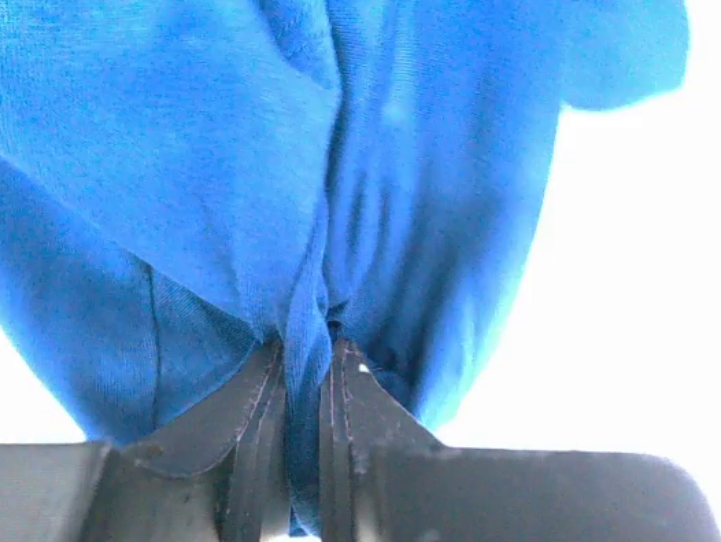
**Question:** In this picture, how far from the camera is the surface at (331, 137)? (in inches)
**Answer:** About 5.6 in

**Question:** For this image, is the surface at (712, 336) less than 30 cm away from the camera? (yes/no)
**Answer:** Yes

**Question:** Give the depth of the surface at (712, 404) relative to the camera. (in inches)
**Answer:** About 7.3 in

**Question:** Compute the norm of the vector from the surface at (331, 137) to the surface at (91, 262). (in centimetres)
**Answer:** About 7.3 cm

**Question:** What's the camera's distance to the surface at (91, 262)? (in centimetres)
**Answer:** About 14.2 cm

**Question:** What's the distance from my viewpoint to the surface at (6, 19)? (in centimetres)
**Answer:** About 12.3 cm

